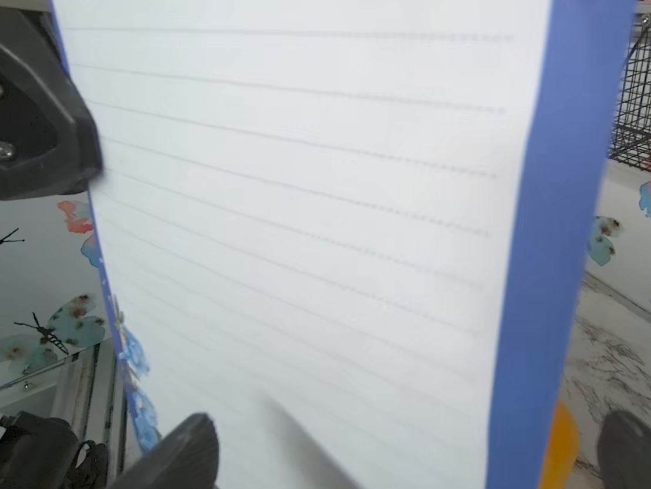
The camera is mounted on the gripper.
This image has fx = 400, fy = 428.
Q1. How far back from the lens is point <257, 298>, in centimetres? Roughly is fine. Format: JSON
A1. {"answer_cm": 11}

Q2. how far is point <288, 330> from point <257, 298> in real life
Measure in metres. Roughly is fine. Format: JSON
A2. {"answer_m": 0.01}

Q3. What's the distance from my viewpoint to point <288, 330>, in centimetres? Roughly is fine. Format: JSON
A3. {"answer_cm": 11}

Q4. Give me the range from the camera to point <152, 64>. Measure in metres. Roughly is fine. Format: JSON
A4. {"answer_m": 0.11}

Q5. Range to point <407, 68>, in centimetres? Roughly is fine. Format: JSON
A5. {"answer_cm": 6}

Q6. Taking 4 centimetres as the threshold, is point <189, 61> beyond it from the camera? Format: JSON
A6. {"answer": true}

